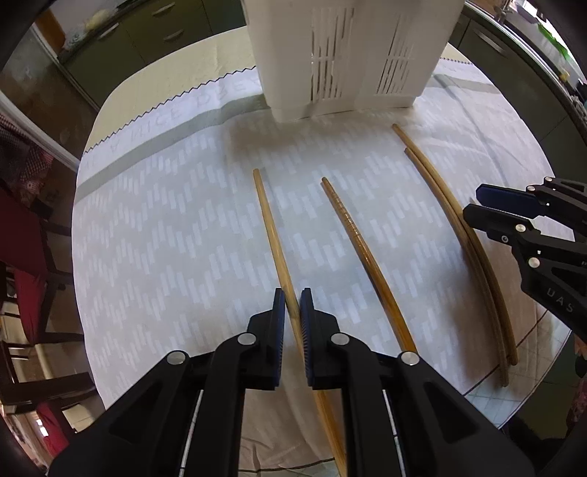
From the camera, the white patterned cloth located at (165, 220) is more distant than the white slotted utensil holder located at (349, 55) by 45 millimetres.
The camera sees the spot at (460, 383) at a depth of 106 millimetres.
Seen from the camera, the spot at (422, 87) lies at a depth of 133 millimetres.
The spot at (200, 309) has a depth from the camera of 131 millimetres.
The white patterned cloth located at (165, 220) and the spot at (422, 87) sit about 232 millimetres from each other.
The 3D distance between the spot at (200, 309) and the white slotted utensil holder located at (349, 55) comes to 187 millimetres.
